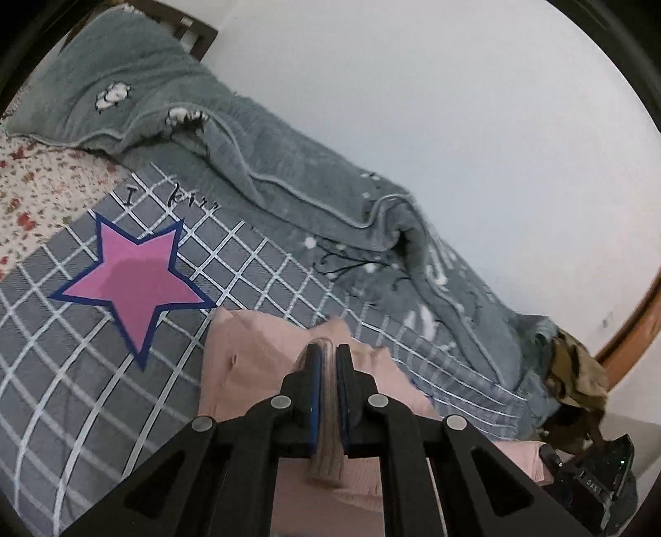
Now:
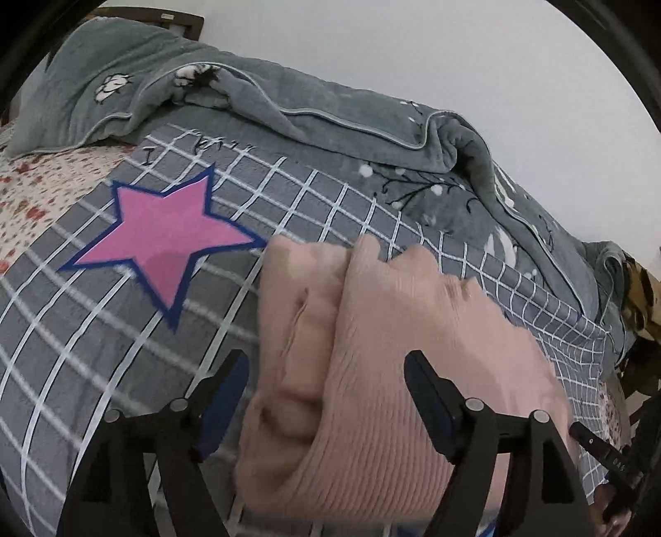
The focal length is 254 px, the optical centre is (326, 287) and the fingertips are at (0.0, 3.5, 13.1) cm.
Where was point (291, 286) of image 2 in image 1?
[227, 346]
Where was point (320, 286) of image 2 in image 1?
[250, 349]
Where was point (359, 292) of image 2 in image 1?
[281, 356]
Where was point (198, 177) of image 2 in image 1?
[169, 229]
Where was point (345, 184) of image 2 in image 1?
[288, 254]
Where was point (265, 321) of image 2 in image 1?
[205, 372]
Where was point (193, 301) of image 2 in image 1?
[155, 348]
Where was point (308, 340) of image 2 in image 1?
[234, 394]
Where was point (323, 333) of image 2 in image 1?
[247, 390]
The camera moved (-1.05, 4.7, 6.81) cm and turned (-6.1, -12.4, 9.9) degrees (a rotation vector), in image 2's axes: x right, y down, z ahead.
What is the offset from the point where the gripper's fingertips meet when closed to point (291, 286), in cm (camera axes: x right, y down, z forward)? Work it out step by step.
Match in image 1: (227, 346)
Lens distortion: too large to triangulate
Estimated depth ~ 16.3 cm
Right of the camera = (x - centre x) * depth / focal length = (291 - 326) * 16.3 / 254 = -2.2 cm
Down from the camera = (y - centre y) * depth / focal length = (286 - 287) * 16.3 / 254 = -0.1 cm
Offset = (right, down, depth) - fingertips = (-2.2, -0.1, 16.3) - (0.0, 3.5, 13.1) = (-2.2, -3.6, 3.2) cm
Between the fingers? no
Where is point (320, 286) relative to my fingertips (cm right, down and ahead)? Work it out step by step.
Match in image 1: (250, 349)
Lens distortion: too large to triangulate
Estimated depth ~ 17.6 cm
Right of the camera = (x - centre x) * depth / focal length = (320 - 326) * 17.6 / 254 = -0.4 cm
Down from the camera = (y - centre y) * depth / focal length = (286 - 287) * 17.6 / 254 = -0.1 cm
Offset = (right, down, depth) - fingertips = (-0.4, -0.1, 17.6) - (0.0, 3.5, 13.1) = (-0.4, -3.6, 4.5) cm
Between the fingers? no
